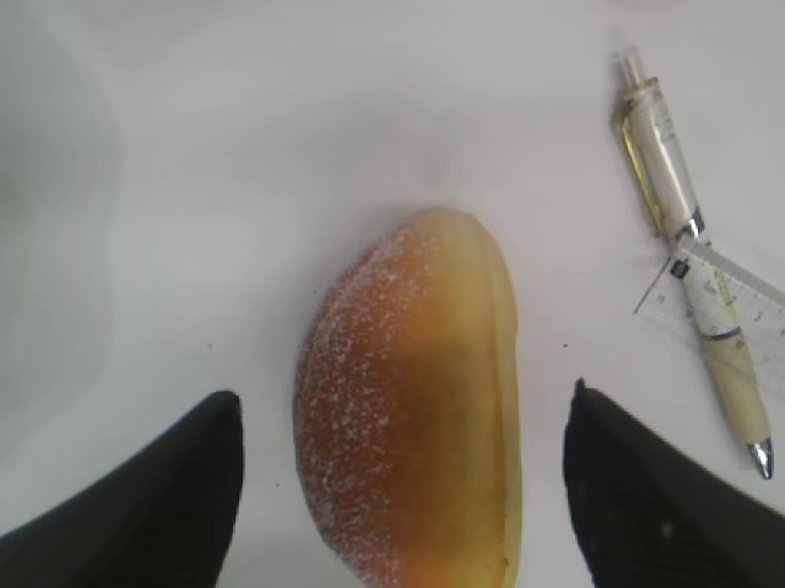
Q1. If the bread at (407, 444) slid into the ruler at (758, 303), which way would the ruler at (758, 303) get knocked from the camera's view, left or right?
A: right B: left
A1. A

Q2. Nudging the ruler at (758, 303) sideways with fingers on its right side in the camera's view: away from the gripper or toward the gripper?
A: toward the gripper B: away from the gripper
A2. A

